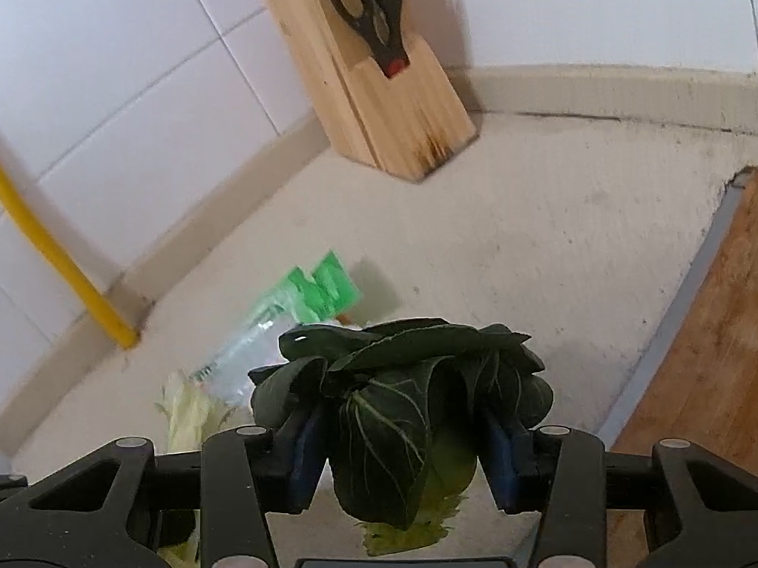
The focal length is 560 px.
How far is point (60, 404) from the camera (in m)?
0.457
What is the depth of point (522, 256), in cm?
34.2
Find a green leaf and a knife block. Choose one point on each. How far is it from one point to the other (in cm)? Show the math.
Green leaf: at (294, 384), depth ≈ 12.7 cm
Knife block: at (409, 123), depth ≈ 44.0 cm
Gap across the image ≈ 15.6 cm
Depth gap = 44.0 − 12.7 = 31.3 cm
Distance = √(gap across the image² + depth gap²) = √(15.6² + 31.3²) = 35.0 cm
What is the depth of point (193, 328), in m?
0.448
